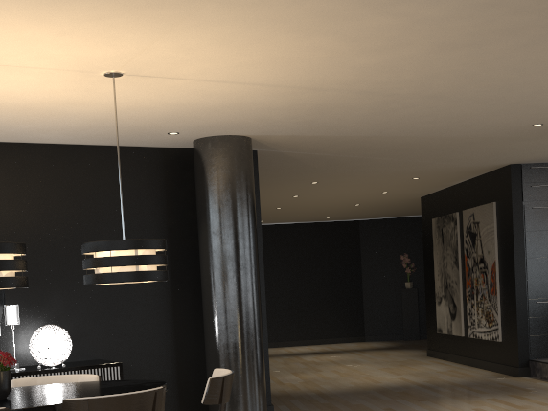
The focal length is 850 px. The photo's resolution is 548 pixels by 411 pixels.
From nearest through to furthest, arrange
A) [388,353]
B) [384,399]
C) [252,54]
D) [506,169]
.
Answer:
[252,54] → [384,399] → [506,169] → [388,353]

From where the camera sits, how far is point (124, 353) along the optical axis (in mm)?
7786

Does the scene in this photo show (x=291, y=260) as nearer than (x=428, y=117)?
No

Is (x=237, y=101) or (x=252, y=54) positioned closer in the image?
(x=252, y=54)

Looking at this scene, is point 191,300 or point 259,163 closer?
point 191,300

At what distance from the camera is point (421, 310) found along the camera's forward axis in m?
18.7

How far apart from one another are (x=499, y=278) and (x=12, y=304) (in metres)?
6.66

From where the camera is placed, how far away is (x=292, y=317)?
1868cm

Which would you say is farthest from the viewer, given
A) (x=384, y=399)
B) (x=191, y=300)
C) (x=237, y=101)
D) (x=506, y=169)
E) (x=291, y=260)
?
(x=291, y=260)

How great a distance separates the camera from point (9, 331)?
729cm

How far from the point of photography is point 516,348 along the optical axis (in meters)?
10.8

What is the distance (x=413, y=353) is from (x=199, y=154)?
8.62 meters

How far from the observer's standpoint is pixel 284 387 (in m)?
11.0

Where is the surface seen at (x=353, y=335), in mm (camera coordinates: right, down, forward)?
(1778, 2913, 18818)

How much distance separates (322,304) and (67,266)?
11.7m

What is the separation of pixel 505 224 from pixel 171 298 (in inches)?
200

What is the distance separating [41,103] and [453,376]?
722cm

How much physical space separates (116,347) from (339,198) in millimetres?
7019

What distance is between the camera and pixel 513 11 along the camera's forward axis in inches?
187

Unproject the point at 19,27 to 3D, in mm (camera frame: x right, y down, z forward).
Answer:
(-1302, -900, 4483)

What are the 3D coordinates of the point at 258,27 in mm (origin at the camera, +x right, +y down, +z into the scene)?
(-87, -946, 4738)

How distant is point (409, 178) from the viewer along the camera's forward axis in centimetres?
1195

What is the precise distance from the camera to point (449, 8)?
462cm
